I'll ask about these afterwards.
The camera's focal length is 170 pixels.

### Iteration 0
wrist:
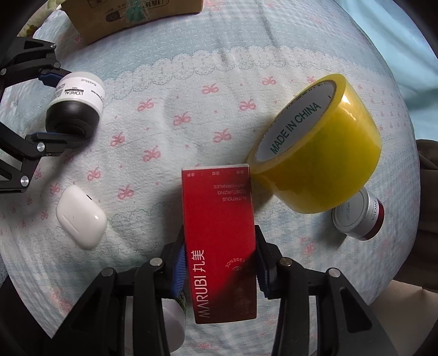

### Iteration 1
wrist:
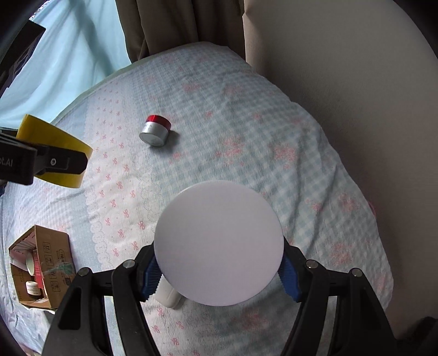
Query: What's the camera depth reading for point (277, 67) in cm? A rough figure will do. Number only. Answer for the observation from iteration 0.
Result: 14
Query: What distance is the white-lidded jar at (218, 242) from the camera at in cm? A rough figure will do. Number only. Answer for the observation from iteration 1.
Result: 8
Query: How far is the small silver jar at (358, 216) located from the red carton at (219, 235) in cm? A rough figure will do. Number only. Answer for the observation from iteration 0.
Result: 13
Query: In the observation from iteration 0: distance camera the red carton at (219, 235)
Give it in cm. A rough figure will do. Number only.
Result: 9
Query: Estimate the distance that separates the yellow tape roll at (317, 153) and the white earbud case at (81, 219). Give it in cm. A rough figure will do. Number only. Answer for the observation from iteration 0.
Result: 17
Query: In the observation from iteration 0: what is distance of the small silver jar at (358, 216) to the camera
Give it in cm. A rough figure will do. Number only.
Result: 11
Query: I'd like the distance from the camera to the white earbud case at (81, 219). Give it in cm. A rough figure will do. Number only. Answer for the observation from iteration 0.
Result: 11
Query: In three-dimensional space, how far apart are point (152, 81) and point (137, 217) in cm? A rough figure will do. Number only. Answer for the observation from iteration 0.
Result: 13
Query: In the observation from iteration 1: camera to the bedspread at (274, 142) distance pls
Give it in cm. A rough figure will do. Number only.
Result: 28
